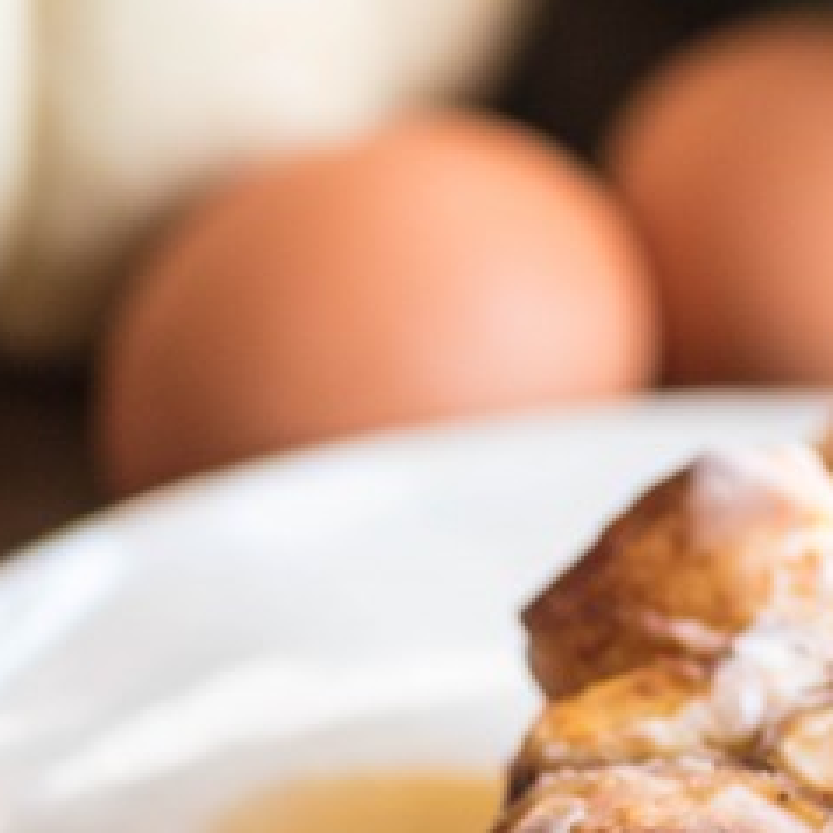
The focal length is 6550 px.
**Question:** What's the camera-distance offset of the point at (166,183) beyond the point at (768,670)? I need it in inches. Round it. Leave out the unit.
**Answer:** 6

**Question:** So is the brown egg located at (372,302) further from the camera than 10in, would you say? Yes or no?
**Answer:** yes

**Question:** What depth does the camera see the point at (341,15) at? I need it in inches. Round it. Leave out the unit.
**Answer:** 27

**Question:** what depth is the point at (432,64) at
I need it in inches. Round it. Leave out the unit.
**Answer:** 28

